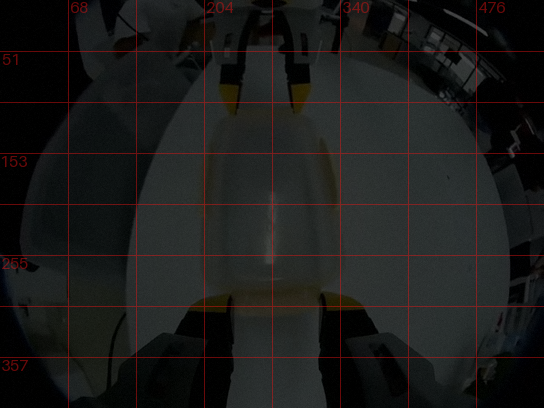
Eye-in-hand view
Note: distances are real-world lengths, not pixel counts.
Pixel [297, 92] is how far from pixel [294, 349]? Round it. Approximately 28 cm.
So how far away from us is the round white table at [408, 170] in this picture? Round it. About 26 cm.
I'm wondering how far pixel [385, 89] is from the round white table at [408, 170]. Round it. About 31 cm apart.
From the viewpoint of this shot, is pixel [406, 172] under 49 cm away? Yes
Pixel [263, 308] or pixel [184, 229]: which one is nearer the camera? The closer one is pixel [263, 308].
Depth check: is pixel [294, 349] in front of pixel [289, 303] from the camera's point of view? No
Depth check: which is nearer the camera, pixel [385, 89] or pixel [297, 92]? That's pixel [297, 92].
